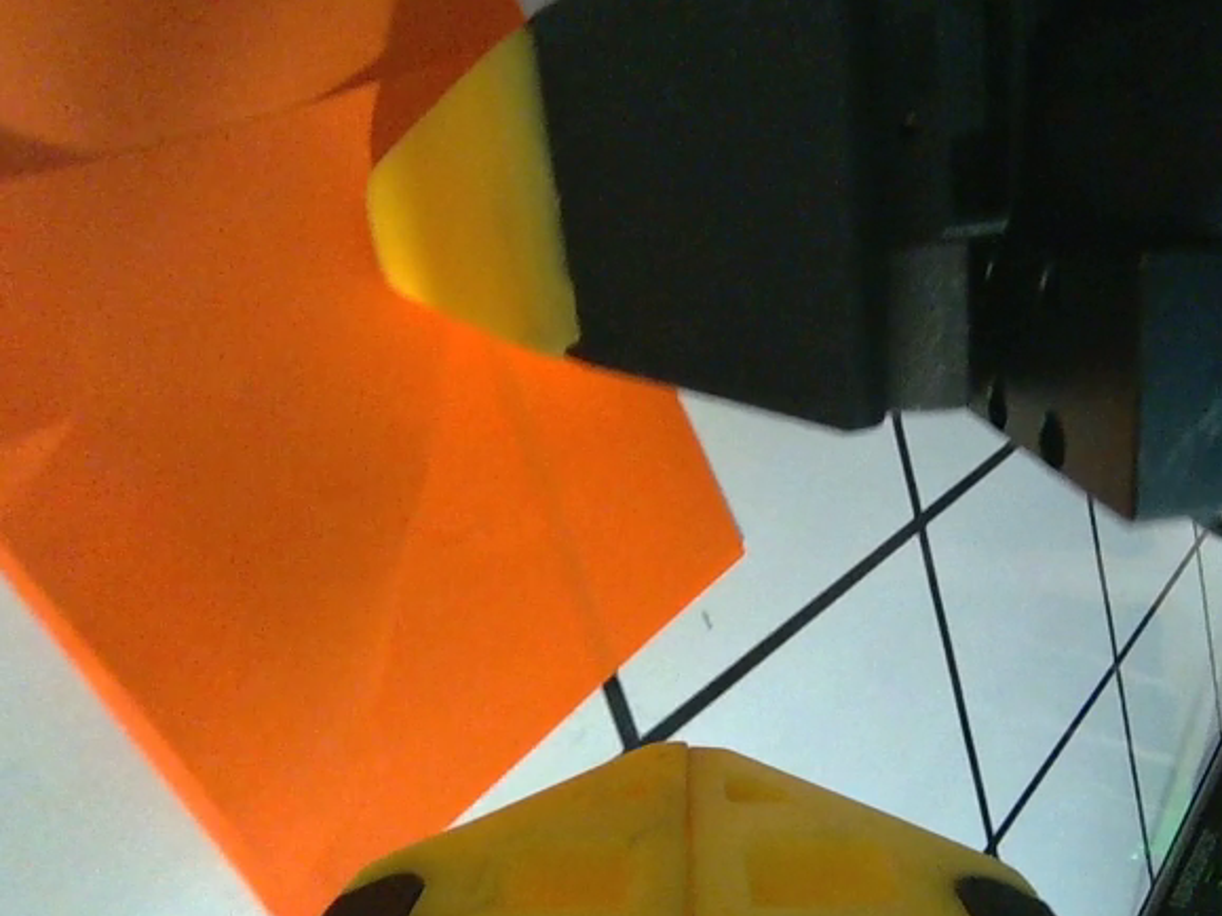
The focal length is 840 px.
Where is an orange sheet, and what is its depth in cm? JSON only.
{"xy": [345, 541], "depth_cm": 11.3}
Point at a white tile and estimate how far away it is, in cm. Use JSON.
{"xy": [817, 499], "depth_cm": 18.2}
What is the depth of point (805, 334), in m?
0.09
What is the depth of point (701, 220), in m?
0.09
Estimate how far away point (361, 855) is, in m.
0.11
